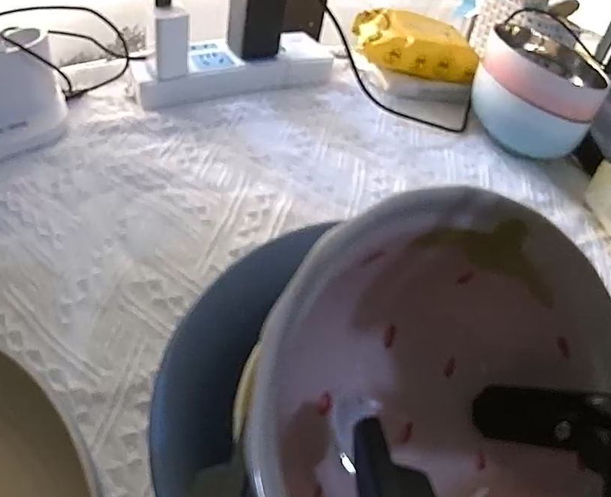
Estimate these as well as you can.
Give the depth of the spot at (470, 39) relative to the camera. No need to be exact. Use a full sentence. Answer: The depth of the spot at (470, 39) is 20 in.
Can you tell me whether the spot at (581, 150) or the spot at (530, 119) is closer to the camera? Use a full sentence. Answer: Between the spot at (581, 150) and the spot at (530, 119), the lens is nearest to the spot at (530, 119).
The spot at (559, 70) farther than the spot at (114, 200) by? No need to be exact. Use a full sentence. Answer: In this image, the spot at (559, 70) is behind the spot at (114, 200) by roughly 4 in.
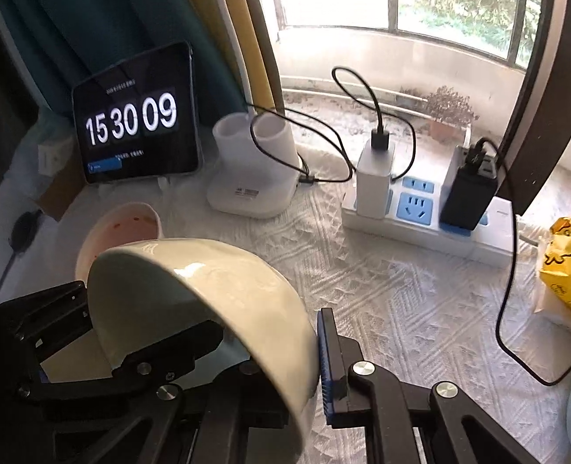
Give the depth of the spot at (332, 388) relative to the camera. No need to be exact. Use a full sentence. Answer: The depth of the spot at (332, 388) is 3 in.
Can you tell me whether the spot at (77, 197) or the spot at (414, 116) is closer to the camera? Use a full sentence. Answer: Between the spot at (77, 197) and the spot at (414, 116), the lens is nearest to the spot at (77, 197).
The spot at (499, 126) farther than the spot at (248, 173) by? No need to be exact. Use a full sentence. Answer: In this image, the spot at (499, 126) is behind the spot at (248, 173) by roughly 31 in.
